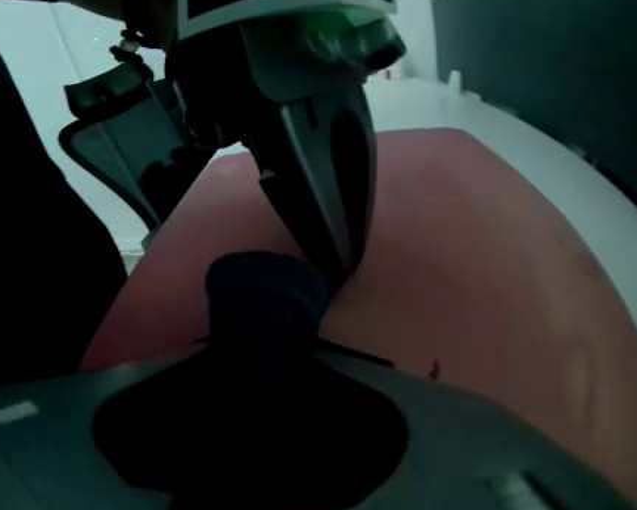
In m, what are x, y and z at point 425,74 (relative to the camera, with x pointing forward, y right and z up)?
(0.644, 0.414, 0.611)

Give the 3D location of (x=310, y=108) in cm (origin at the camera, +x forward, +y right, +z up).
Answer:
(7.9, -0.1, 5.8)

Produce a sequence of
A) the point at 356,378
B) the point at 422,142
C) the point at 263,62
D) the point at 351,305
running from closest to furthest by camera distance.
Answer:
the point at 263,62 < the point at 356,378 < the point at 351,305 < the point at 422,142

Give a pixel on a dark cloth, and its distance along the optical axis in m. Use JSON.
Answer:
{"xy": [260, 305], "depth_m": 0.096}

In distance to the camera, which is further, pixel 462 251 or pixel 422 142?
pixel 422 142

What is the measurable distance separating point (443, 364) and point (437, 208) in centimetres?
11.6

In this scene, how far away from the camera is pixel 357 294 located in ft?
0.431

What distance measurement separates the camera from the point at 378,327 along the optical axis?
0.116 m

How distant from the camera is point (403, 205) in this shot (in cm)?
17.8

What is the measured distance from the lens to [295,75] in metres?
0.065

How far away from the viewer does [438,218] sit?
16.3cm

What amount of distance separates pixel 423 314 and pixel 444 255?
45 millimetres

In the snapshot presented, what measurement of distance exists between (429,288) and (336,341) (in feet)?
0.197

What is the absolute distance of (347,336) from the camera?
4.49 inches

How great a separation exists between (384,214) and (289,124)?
119 millimetres

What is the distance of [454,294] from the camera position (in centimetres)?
12.1

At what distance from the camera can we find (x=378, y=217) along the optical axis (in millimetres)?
174
